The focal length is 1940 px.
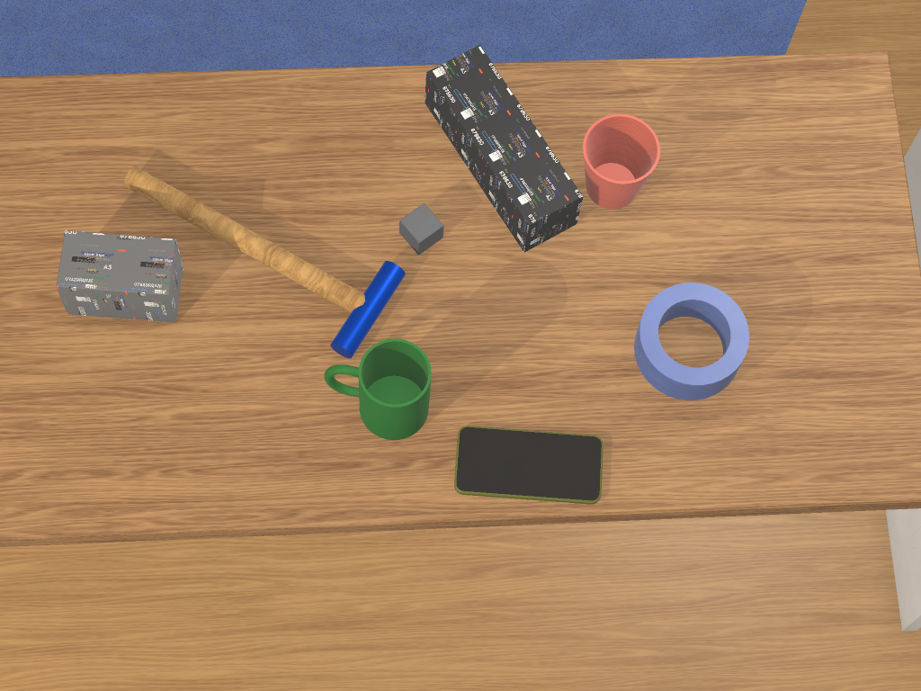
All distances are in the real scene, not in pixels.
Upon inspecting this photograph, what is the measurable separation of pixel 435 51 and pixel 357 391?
0.835 metres

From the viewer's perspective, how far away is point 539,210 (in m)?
2.041

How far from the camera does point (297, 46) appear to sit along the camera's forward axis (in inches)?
104.92

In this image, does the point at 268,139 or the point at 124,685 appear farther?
the point at 124,685

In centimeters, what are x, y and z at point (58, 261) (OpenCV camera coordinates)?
(-43.0, -9.0, 207.5)

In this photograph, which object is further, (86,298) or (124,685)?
(124,685)

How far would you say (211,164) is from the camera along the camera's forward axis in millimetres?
2123

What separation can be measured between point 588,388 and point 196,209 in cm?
46.0

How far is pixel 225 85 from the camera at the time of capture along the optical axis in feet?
7.081

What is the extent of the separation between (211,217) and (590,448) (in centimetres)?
47.2

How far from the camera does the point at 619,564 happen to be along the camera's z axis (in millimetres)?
2601

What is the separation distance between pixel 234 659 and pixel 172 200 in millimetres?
726

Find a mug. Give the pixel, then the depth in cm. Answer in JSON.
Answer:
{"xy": [389, 383], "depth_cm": 203.7}

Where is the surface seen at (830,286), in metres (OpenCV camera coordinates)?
(0.401, -0.064, 2.101)

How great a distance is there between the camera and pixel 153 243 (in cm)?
200.3

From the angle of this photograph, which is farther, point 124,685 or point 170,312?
point 124,685

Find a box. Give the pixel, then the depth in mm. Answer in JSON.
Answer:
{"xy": [502, 148], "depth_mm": 2064}

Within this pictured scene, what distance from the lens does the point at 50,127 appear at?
2.131 meters

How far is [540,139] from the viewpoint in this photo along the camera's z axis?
2070 mm
